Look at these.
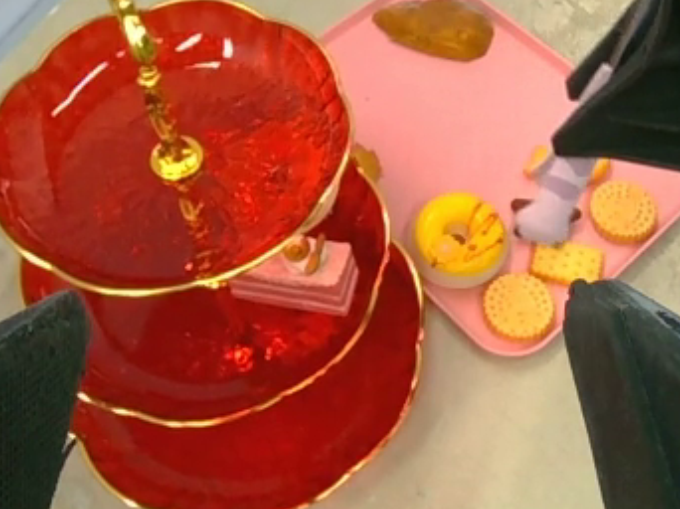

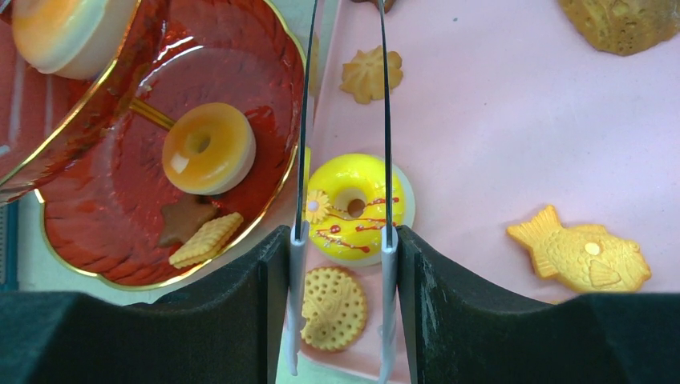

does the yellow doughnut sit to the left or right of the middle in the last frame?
Left
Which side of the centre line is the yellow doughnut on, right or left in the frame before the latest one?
Right
